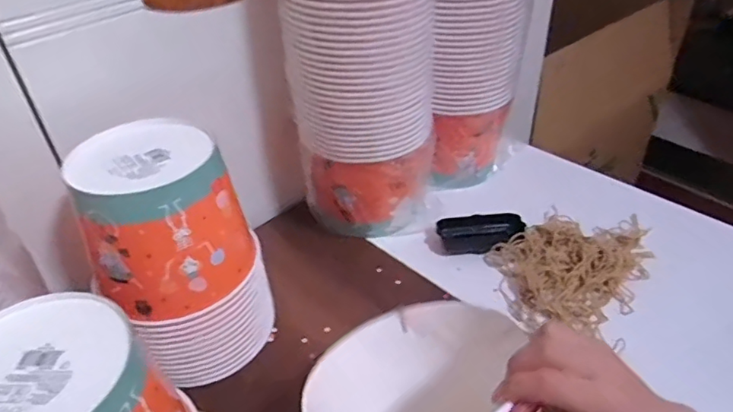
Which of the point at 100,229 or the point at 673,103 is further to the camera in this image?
the point at 673,103

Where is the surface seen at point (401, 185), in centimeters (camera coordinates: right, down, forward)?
(4.4, -2.5, 66.6)

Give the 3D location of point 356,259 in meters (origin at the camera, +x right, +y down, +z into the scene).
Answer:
(-0.012, 0.068, 0.690)

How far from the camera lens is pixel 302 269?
67.2 cm

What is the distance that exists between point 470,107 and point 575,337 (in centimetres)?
42.6

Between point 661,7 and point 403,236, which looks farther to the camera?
point 661,7

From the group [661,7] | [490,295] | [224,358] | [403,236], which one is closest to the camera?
[224,358]

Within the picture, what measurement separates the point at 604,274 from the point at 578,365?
35.3 centimetres

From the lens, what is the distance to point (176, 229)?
456 mm

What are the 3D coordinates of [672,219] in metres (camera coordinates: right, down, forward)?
(0.438, 0.019, 0.774)

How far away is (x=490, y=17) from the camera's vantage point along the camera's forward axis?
0.638 meters

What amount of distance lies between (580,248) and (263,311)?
378 millimetres

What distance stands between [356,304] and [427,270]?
0.341ft

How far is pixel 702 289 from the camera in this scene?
0.793m

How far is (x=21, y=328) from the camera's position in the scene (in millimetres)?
382

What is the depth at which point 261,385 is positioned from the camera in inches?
22.15

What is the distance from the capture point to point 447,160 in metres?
0.759

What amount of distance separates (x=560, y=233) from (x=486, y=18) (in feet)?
0.899

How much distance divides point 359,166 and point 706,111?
6.128 feet

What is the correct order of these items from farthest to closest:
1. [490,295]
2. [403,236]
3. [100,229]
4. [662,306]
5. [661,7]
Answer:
[661,7] > [662,306] > [403,236] > [490,295] > [100,229]

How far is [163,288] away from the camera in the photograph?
1.561ft

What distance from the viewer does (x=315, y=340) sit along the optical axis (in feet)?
1.946

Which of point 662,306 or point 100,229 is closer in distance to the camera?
point 100,229
